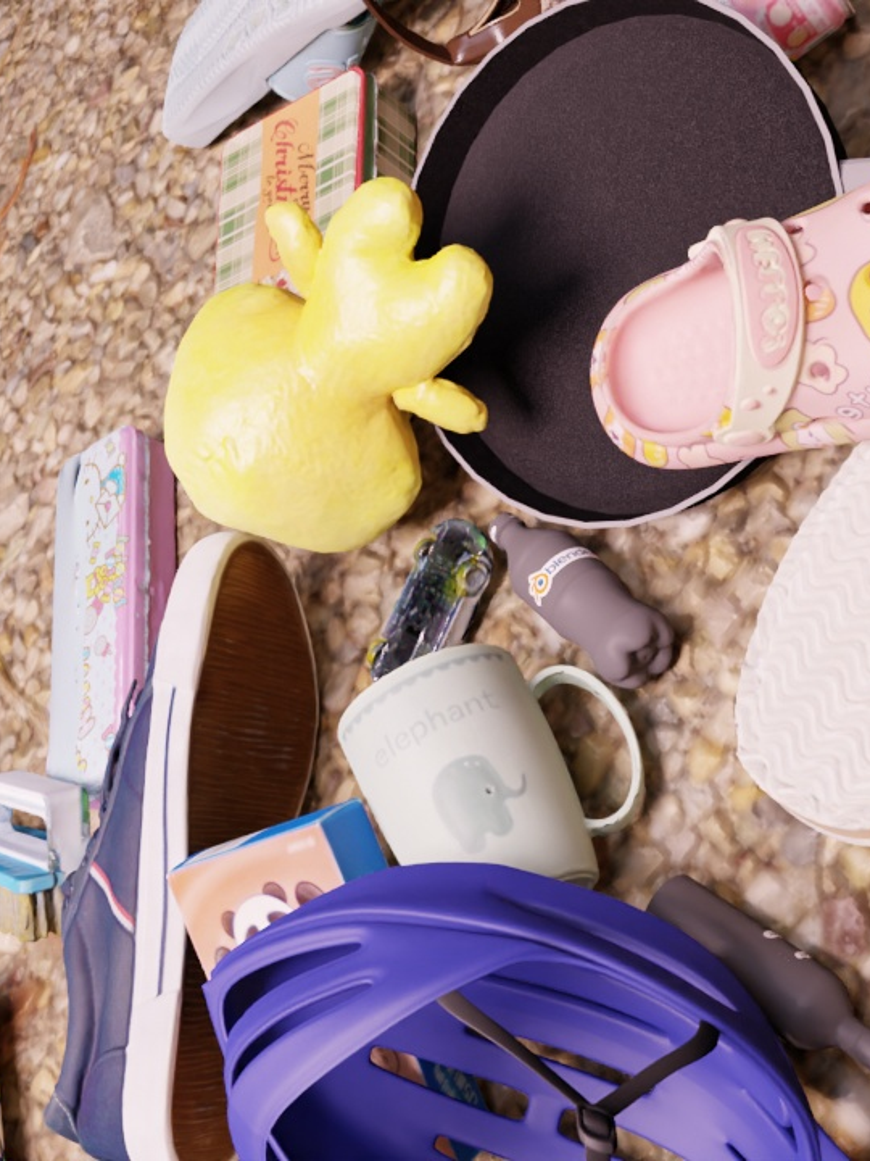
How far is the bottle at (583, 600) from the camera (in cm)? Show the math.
Endpoints: (497, 515), (661, 675)
Actual span: about 9.9 cm
Span in the image = sqrt((661 - 497)^2 + (675 - 515)^2) = 229 px
Focal length: about 1480 px
Distance from the camera = focal length * actual span / span in the image = 1480 * 9.9 / 229 = 64.0 cm
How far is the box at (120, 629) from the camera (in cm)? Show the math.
Endpoints: (110, 433), (101, 784)
Actual span: about 19.4 cm
Span in the image = sqrt((110 - 101)^2 + (784 - 433)^2) = 351 px
Distance from the camera = focal length * actual span / span in the image = 1480 * 19.4 / 351 = 81.8 cm
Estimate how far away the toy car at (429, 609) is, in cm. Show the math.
Endpoints: (457, 518), (380, 678)
Actual span: about 8.2 cm
Span in the image = sqrt((457 - 380)^2 + (678 - 518)^2) = 178 px
Distance from the camera = focal length * actual span / span in the image = 1480 * 8.2 / 178 = 68.2 cm
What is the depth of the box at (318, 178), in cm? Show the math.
Endpoints: (214, 287), (413, 116)
Actual span: about 14.1 cm
Span in the image = sqrt((413 - 214)^2 + (287 - 116)^2) = 262 px
Distance from the camera = focal length * actual span / span in the image = 1480 * 14.1 / 262 = 79.6 cm
